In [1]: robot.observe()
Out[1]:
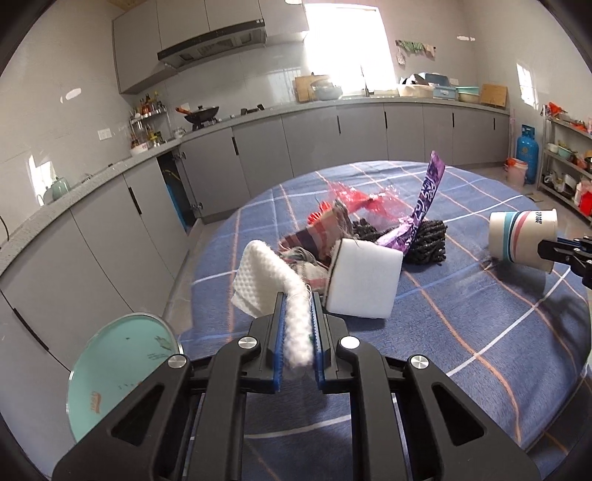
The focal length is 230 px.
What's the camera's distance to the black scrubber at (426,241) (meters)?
0.208
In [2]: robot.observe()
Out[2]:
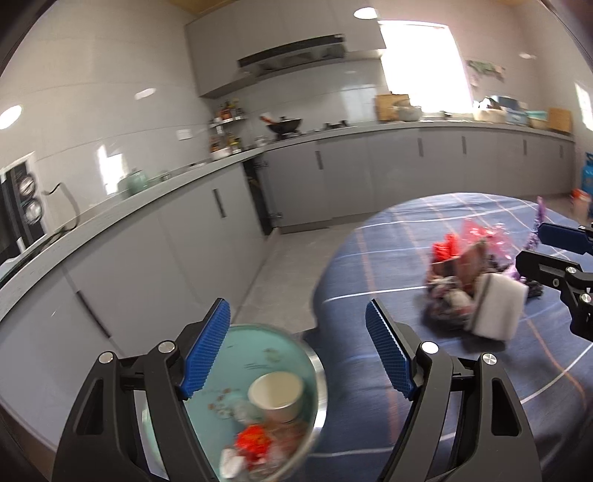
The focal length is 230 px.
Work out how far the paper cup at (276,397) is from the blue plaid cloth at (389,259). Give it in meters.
0.250
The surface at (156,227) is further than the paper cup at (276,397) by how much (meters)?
0.403
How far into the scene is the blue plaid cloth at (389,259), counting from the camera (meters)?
0.314
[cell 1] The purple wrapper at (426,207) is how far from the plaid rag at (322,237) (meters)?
0.117
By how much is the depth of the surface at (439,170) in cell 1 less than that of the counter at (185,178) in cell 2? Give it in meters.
0.567
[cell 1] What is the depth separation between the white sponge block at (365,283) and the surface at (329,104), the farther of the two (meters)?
1.349
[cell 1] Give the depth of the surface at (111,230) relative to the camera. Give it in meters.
0.688
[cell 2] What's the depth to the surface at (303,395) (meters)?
0.257
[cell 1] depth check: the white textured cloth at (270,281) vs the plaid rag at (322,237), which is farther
plaid rag
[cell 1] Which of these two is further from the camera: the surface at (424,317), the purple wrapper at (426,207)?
purple wrapper at (426,207)
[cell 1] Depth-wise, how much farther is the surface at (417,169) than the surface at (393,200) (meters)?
0.162
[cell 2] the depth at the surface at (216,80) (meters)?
1.644
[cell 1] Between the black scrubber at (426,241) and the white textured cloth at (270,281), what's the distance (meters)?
0.166
